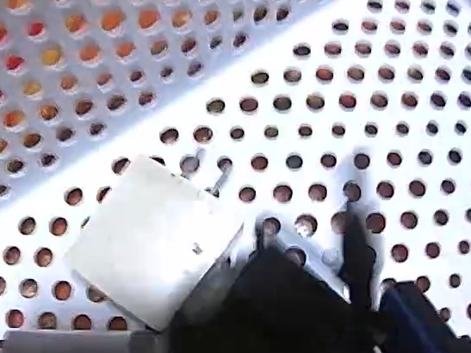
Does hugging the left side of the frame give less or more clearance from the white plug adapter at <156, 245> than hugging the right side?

less

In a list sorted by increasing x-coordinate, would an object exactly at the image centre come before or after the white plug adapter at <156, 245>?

after

